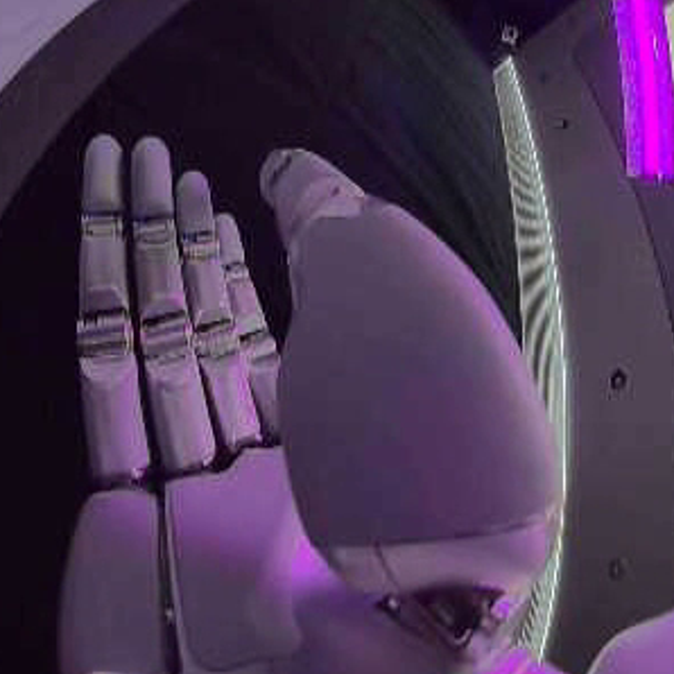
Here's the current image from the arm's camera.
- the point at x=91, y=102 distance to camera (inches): 8.2
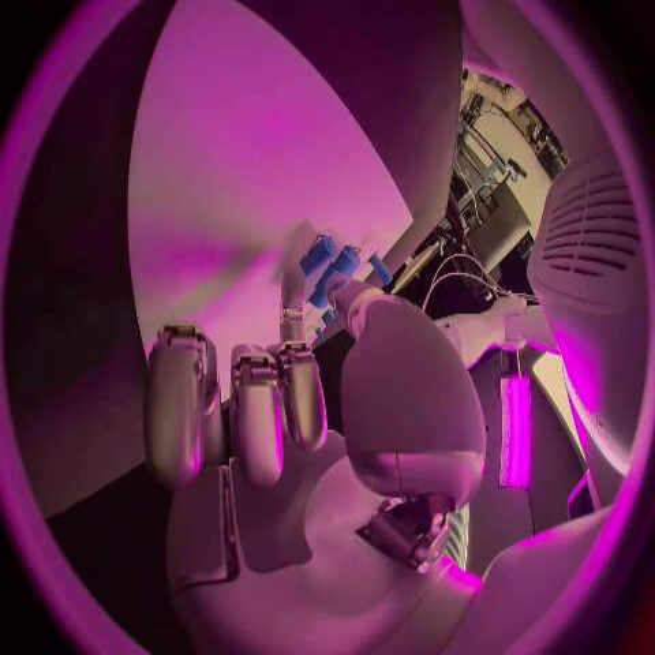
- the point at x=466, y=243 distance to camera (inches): 23.3
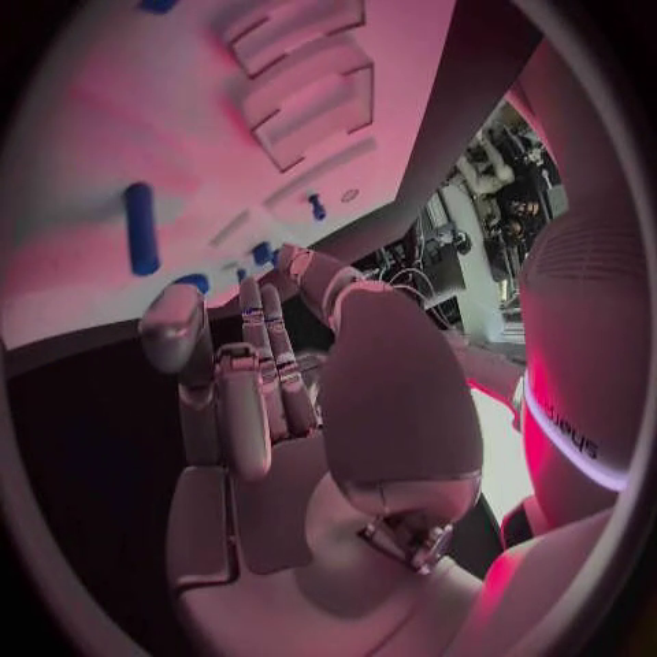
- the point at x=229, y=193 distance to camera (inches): 4.6
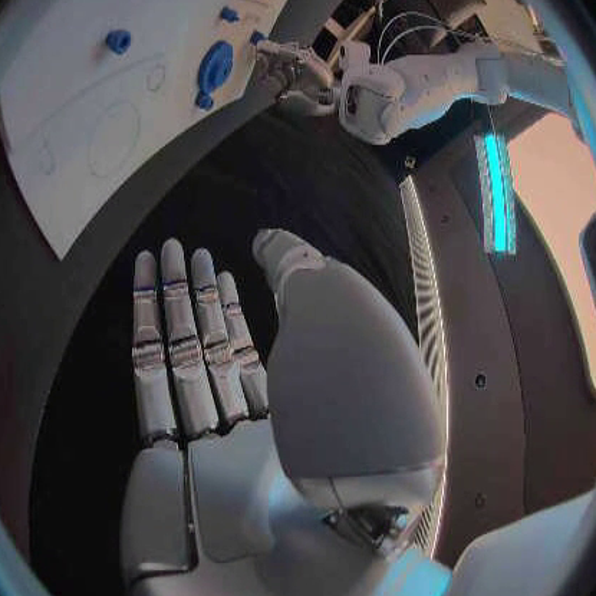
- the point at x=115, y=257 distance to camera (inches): 8.2
